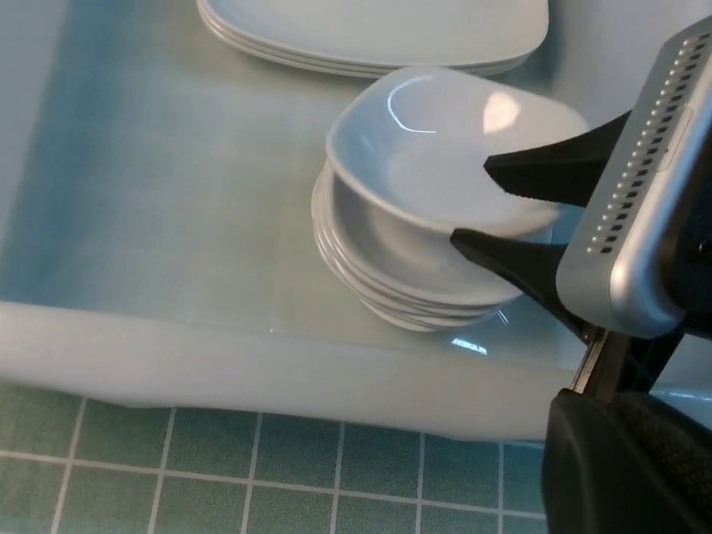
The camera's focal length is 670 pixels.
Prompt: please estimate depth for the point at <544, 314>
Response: 0.426 metres.

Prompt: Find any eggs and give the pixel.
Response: No eggs visible.

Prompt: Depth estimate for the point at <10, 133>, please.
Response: 0.389 metres.

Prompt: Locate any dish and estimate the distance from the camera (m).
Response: <415, 147>, 0.379 metres

